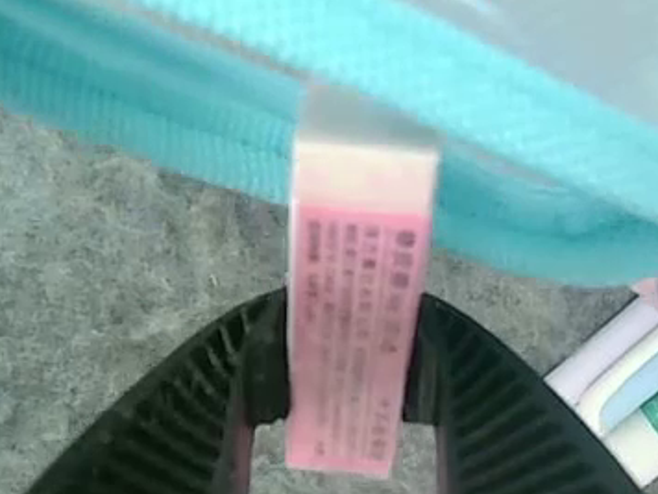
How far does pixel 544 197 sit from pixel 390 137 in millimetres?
51

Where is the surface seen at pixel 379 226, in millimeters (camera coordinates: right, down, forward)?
(6, -3, 106)

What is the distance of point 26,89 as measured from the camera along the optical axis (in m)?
0.13

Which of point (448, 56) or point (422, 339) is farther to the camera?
point (422, 339)

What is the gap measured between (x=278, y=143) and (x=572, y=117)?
0.167ft

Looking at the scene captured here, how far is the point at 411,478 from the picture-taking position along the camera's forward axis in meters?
0.25

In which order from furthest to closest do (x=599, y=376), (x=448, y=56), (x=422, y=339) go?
1. (x=599, y=376)
2. (x=422, y=339)
3. (x=448, y=56)

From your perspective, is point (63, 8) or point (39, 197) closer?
point (63, 8)

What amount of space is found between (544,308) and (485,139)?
0.471ft

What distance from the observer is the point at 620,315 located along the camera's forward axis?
22.8 centimetres

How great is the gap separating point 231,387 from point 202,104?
4.5 centimetres

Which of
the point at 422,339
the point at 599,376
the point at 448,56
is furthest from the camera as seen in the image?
the point at 599,376

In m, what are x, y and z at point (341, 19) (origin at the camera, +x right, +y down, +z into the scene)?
(0.001, -0.025, 0.092)

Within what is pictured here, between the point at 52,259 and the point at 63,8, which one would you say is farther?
the point at 52,259

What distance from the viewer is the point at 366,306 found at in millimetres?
115

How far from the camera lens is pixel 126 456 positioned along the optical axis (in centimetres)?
9.7

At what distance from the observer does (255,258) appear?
0.23m

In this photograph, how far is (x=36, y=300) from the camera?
24.3 centimetres

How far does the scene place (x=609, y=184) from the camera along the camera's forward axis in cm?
10.2

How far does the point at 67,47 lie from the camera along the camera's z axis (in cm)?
12.5

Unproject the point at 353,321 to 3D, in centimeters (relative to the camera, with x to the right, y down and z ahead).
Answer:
(0.3, 1.0, 11.6)

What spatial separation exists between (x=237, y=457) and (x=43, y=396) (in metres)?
0.17

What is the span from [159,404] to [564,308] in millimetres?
152
